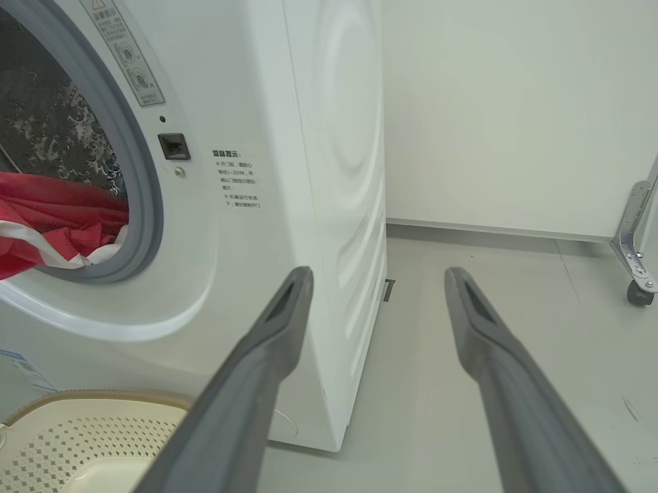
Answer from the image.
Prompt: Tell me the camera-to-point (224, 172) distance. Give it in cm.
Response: about 27 centimetres

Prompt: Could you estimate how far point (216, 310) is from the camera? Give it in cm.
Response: about 36 centimetres

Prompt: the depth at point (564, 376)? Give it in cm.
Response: about 57 centimetres

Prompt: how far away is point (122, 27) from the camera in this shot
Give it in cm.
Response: about 26 centimetres

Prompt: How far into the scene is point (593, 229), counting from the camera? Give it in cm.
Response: about 79 centimetres

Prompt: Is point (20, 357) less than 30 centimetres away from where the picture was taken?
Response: no

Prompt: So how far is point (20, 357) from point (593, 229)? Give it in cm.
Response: about 122 centimetres

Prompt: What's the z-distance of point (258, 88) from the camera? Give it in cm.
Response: about 23 centimetres

